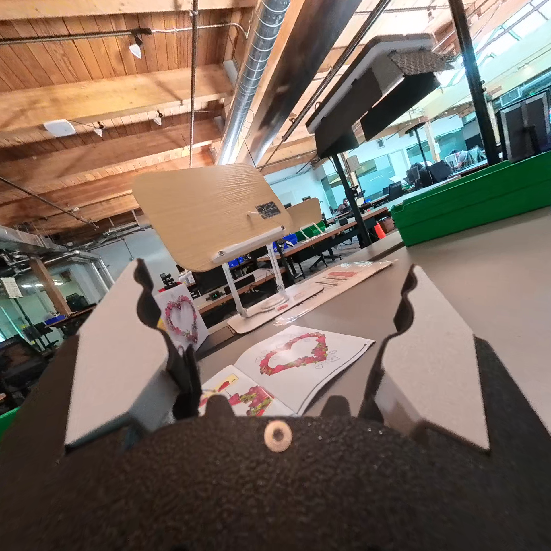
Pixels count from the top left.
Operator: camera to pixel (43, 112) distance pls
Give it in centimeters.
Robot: 256.2 cm
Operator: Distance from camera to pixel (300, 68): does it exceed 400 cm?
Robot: No
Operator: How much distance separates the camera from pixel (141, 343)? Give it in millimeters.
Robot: 75 mm
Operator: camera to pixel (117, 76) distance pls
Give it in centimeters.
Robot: 279.5 cm
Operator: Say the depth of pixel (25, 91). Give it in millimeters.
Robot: 2500 mm
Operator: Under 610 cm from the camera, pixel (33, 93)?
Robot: Yes
